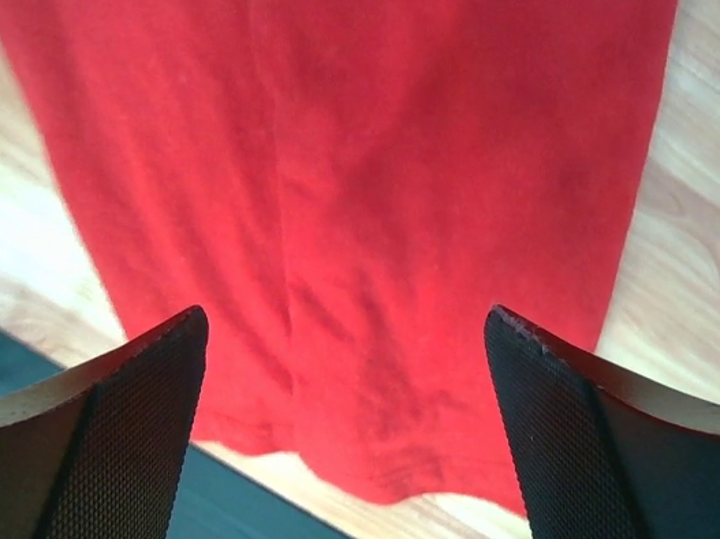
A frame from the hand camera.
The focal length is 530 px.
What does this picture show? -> It shows a red cloth lying on a light wood-look surface, with two dark gripper fingers at the bottom corners.
How far does the camera sit from the point at (85, 60) (centimetres)? Return JSON. -> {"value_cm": 19.0}
Tell me the distance between the camera and the red cloth at (370, 89). Use centimetres. Return JSON. -> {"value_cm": 17.2}
Work out how far the point at (585, 194) is from the camera's viewpoint. Use centimetres. Return JSON. -> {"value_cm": 17.6}
Would you say the point at (574, 231) or the point at (84, 472) is farther from the camera? Return JSON. -> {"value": "point at (574, 231)"}
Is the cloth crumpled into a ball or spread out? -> Spread out, with some wrinkles
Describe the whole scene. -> A red cloth with soft wrinkles lies across a pale surface that looks like wood. Two dark gripper fingers reach in from the lower left and lower right corners. A dark teal area shows past the edge of the pale surface at the lower left.
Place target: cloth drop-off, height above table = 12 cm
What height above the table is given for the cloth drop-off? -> The height given for the cloth drop-off is 12 cm.
